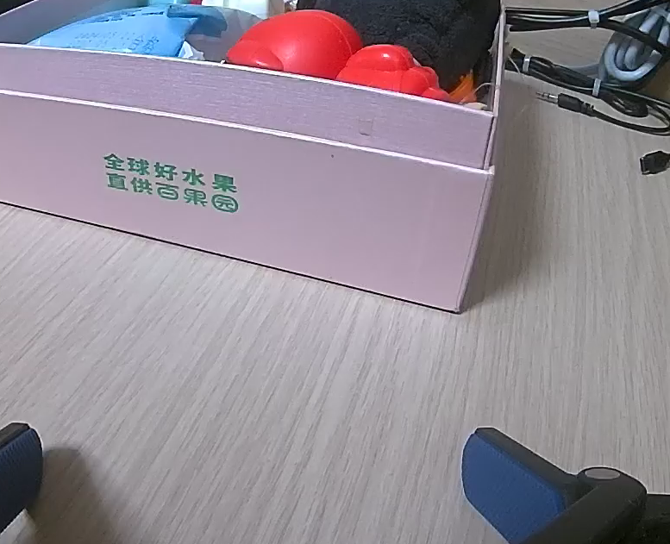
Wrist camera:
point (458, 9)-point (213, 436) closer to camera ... point (213, 436)
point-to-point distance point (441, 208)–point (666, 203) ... 15.9 cm
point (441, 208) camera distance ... 17.5 cm
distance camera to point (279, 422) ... 15.9 cm
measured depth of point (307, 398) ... 16.6 cm
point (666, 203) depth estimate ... 27.1 cm
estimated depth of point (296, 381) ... 17.0 cm
